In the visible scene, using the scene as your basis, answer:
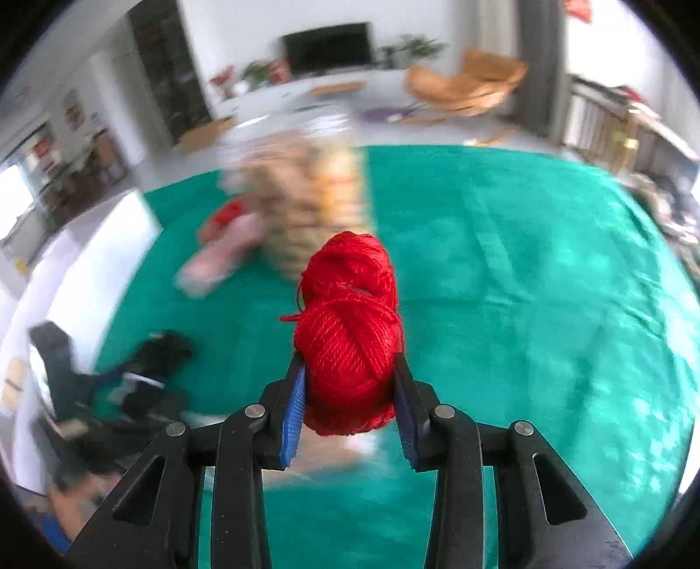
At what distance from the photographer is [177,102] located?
6.883 feet

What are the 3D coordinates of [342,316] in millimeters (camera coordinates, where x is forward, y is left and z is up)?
(111, 2, -11)

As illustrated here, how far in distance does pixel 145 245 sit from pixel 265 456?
46.1 centimetres

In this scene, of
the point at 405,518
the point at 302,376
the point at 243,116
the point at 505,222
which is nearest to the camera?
the point at 302,376

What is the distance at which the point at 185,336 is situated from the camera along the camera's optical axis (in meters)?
0.242

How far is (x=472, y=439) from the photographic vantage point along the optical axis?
0.061 m

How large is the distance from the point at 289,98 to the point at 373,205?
102.37 inches

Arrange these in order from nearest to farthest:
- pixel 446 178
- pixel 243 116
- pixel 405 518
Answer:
pixel 405 518 < pixel 446 178 < pixel 243 116

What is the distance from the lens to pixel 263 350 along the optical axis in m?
0.222

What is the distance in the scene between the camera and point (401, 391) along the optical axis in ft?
0.294

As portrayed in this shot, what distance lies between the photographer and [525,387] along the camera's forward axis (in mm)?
166

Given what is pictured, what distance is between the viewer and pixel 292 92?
2074mm

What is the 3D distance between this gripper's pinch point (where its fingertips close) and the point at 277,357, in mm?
107

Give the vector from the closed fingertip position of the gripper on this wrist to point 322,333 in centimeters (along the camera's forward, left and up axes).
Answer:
(-2.0, 1.1, 1.9)

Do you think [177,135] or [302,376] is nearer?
[302,376]

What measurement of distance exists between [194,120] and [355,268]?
3.437 meters

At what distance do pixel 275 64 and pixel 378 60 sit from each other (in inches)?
39.54

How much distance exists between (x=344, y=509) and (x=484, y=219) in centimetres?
32.0

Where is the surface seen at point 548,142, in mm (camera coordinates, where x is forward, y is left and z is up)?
(1520, -1674, 1225)

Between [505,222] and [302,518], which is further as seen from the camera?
[505,222]

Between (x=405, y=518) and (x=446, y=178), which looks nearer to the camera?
(x=405, y=518)

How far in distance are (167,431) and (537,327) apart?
0.260 metres

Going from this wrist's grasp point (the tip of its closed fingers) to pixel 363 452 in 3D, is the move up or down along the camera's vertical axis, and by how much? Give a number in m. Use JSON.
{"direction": "down", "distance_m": 0.075}

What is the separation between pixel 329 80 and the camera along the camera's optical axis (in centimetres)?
196.0

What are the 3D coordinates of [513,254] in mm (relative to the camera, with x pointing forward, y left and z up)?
(246, -176, 37)

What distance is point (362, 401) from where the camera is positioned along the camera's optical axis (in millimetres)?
101

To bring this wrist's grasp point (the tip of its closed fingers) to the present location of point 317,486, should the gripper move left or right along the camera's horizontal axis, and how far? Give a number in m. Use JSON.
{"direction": "left", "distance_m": 0.021}
